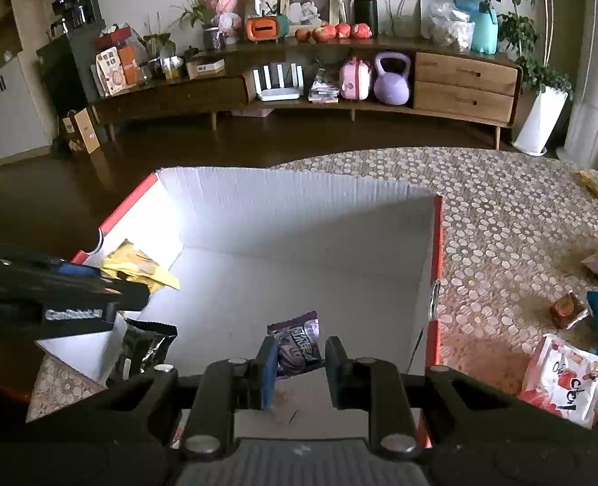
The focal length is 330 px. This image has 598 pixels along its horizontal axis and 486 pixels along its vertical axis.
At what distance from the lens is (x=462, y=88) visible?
131.3cm

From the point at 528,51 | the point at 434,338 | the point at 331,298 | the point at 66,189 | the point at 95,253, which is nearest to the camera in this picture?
the point at 434,338

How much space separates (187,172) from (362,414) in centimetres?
27.1

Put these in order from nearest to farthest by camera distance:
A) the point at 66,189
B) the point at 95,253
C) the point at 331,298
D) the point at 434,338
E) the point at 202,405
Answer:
1. the point at 202,405
2. the point at 434,338
3. the point at 95,253
4. the point at 331,298
5. the point at 66,189

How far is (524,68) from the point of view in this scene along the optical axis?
3.749 feet

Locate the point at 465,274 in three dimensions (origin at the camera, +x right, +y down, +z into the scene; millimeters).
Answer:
(175, 31, 321)

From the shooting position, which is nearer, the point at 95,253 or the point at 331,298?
the point at 95,253

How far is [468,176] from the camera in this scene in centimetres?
45.3

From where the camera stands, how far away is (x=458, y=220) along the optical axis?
38.3 cm

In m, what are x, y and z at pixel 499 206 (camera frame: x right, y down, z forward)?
(0.273, -0.053, 0.397)

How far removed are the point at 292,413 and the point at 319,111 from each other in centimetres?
184.8

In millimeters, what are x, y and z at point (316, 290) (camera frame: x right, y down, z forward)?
(17, 46, 324)

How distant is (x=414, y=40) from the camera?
140.4 cm

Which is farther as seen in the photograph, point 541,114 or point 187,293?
point 541,114

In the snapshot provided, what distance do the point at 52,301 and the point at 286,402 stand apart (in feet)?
0.65

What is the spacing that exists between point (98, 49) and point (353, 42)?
1.69m

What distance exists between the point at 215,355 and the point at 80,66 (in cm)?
231.7

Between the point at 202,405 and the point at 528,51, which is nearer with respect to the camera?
the point at 202,405

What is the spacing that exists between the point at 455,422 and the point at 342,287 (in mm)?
265

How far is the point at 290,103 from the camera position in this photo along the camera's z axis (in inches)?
65.20

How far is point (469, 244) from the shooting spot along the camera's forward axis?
13.82 inches

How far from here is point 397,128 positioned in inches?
63.72

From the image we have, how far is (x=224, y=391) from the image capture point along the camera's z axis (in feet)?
0.24
